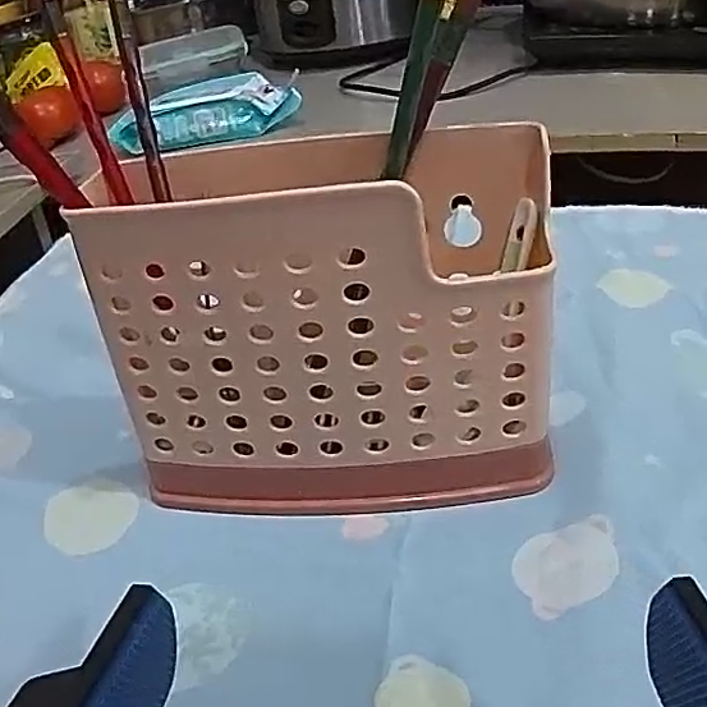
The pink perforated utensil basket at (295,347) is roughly 17.8 cm across.
